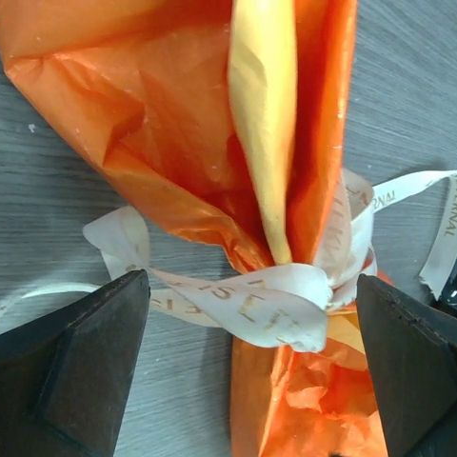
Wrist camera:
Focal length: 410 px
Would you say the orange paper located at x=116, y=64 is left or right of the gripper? left
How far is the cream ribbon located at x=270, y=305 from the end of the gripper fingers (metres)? about 0.014 metres
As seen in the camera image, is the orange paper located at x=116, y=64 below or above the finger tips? above
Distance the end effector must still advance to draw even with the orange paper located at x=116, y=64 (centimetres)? about 4.9 centimetres
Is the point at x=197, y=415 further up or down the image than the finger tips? down
